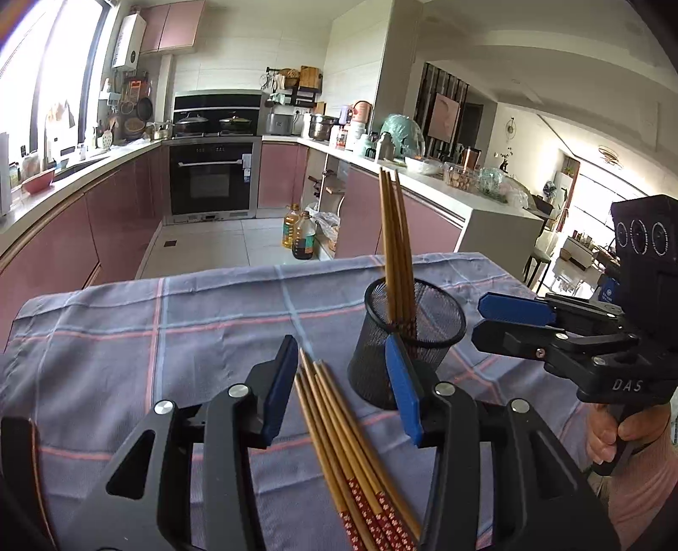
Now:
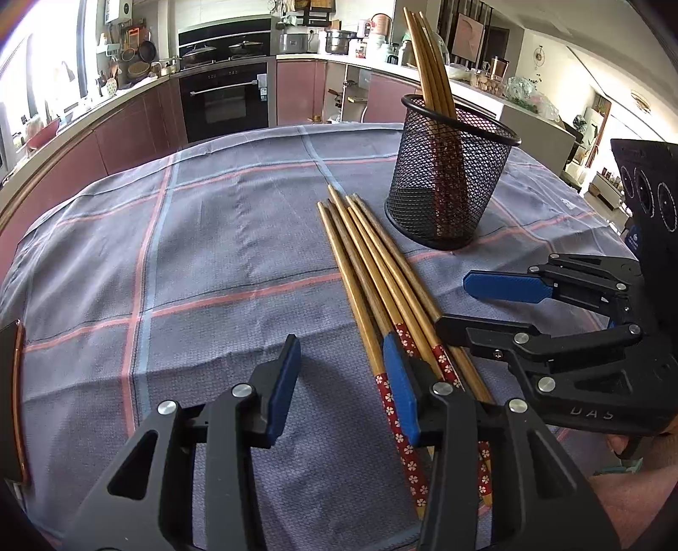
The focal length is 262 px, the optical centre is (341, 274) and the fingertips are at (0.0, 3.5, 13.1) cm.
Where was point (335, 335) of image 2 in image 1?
[307, 485]
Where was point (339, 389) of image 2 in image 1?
[310, 518]
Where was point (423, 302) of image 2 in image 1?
[370, 461]
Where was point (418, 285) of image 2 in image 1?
[367, 448]
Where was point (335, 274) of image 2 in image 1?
[306, 438]
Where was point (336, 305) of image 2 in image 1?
[308, 463]
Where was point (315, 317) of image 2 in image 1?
[291, 470]
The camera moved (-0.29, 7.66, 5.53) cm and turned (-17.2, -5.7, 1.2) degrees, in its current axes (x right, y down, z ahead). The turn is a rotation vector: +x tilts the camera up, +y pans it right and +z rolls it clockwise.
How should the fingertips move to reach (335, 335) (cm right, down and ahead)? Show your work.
Same point in image 1: (307, 485)
Lens distortion: too large to triangulate
Estimated depth ≈ 13.7 cm
Right of the camera = (x − centre x) × depth ÷ focal length = (335 − 341) × 13.7 ÷ 262 = -0.3 cm
Down from the camera = (y − centre y) × depth ÷ focal length = (335 − 274) × 13.7 ÷ 262 = 3.2 cm
From the fingertips = (right, down, depth) − fingertips = (-0.3, 3.2, 13.7) − (0.0, 3.5, 13.1) = (-0.3, -0.3, 0.6) cm
Would the fingertips close on that exact spot? maybe
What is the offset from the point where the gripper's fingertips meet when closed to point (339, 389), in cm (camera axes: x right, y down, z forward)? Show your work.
Same point in image 1: (310, 518)
Lens distortion: too large to triangulate
Estimated depth ≈ 11.8 cm
Right of the camera ≈ -0.1 cm
Down from the camera ≈ 5.6 cm
From the fingertips = (right, down, depth) − fingertips = (-0.1, 5.6, 11.8) − (0.0, 3.5, 13.1) = (-0.1, 2.1, -1.3) cm
Would the fingertips close on that exact spot? maybe
